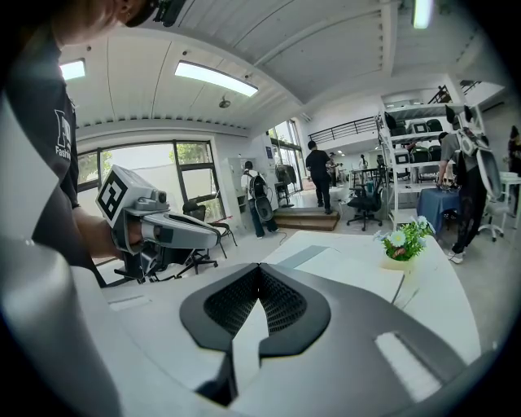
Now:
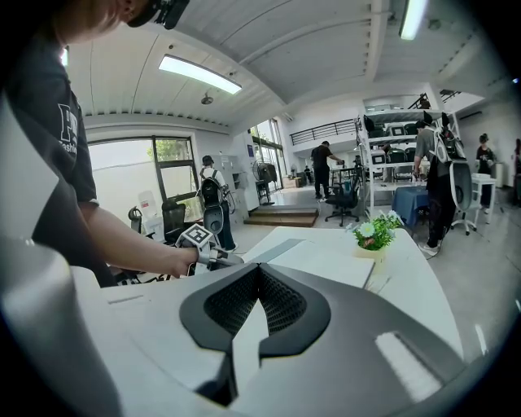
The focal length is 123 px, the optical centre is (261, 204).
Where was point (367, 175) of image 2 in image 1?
[390, 176]
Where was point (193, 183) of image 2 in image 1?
[213, 185]
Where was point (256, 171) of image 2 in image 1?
[275, 173]
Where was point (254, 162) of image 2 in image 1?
[273, 164]
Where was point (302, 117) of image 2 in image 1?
[320, 117]
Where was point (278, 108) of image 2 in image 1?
[296, 109]
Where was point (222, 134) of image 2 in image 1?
[241, 137]
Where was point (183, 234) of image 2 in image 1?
moved
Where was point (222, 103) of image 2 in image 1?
[240, 106]
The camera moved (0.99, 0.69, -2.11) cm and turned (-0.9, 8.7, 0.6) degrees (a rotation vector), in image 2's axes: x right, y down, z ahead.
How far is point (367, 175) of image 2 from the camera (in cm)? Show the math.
Same point in image 1: (390, 176)
Lens distortion: too large to triangulate
Depth ~ 252.1 cm
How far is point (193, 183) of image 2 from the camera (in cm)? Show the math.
Same point in image 1: (213, 185)
Lens distortion: too large to triangulate
Depth ~ 297.8 cm
